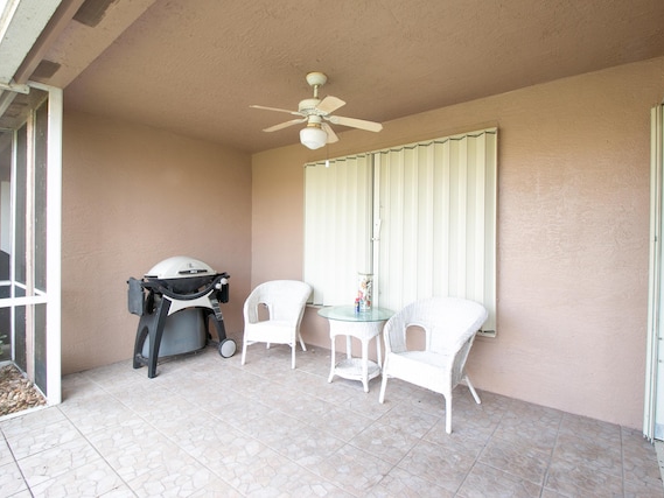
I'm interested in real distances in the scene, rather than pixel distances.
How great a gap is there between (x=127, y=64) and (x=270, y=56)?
1.09 meters

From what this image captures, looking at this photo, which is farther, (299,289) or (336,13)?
(299,289)

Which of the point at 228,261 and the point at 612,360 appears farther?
the point at 228,261

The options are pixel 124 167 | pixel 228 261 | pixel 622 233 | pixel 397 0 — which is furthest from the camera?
pixel 228 261

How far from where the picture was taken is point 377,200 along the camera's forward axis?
3713 mm

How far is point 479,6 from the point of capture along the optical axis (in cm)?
189

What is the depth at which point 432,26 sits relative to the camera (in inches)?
81.3

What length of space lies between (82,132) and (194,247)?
65.7 inches

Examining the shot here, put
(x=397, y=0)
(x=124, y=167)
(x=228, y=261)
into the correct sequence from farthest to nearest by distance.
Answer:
(x=228, y=261) → (x=124, y=167) → (x=397, y=0)

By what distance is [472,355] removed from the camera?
3.14m

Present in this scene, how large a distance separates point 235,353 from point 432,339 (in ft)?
7.53

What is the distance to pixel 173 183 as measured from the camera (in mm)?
4197

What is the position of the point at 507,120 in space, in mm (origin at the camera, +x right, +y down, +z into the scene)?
(1510, -1106, 2956)

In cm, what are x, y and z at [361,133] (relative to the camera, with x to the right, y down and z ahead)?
(33, -132, 394)

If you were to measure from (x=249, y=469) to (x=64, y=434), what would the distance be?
1.39 metres

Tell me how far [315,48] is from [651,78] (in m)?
2.35

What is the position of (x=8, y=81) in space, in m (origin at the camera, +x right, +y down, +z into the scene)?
(-2.28, -1.18, 2.45)

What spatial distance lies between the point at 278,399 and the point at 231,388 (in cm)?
49

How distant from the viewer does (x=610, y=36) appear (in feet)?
7.00

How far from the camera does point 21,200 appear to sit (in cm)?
304

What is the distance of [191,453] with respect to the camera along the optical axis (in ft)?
7.15

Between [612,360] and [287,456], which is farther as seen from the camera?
[612,360]

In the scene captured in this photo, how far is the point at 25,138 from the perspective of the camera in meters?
2.95
